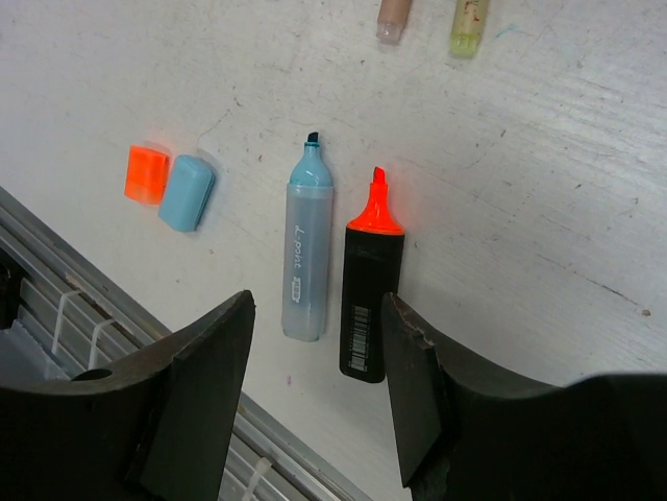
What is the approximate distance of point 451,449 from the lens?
2.57 inches

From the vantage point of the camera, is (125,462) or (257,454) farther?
(257,454)

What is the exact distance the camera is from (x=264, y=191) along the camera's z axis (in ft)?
0.724

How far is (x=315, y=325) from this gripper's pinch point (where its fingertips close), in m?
0.058

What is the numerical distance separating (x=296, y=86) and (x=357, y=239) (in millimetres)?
85

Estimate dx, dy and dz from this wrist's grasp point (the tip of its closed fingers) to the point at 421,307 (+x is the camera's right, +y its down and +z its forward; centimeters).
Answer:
(4.7, 0.7, 4.0)

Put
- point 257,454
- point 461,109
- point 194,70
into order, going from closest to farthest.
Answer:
point 461,109, point 194,70, point 257,454

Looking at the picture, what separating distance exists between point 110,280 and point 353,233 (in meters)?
0.209

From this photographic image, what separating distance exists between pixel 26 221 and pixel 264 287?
0.287 m

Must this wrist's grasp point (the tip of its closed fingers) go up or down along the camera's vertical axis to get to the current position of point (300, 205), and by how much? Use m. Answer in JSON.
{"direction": "up", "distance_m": 0.041}

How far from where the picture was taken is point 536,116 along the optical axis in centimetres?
15.6

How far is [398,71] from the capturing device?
0.582 feet

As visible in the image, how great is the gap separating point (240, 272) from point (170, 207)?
54 mm

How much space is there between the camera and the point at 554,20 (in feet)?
0.486

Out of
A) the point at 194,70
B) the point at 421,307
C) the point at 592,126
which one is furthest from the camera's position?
the point at 194,70

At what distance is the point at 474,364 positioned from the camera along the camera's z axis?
0.275 feet

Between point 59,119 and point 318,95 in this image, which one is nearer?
point 318,95

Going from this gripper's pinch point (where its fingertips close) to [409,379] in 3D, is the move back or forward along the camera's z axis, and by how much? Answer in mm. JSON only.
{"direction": "back", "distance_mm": 51}

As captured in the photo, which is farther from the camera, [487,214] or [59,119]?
[59,119]

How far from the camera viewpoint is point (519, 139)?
15.9 centimetres

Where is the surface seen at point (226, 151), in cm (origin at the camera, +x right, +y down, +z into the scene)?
(-6.0, -5.9, 22.9)

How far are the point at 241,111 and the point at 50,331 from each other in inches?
11.02

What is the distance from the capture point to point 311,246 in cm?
19.6

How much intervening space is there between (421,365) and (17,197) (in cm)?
39.0

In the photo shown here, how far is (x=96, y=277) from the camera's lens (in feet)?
1.101

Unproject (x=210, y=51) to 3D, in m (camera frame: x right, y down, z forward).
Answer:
(-0.068, -0.113, 0.224)

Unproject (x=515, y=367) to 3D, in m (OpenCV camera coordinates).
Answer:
(0.077, 0.047, 0.173)
